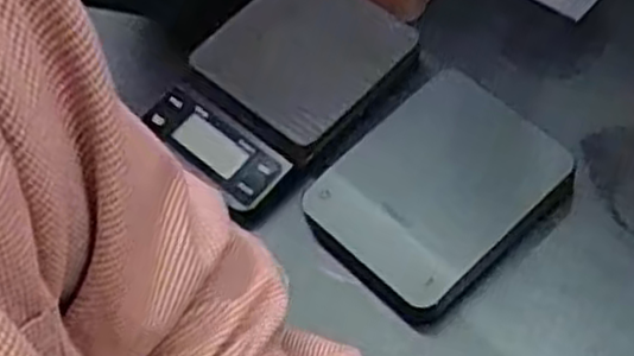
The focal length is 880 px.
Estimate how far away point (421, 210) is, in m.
0.60
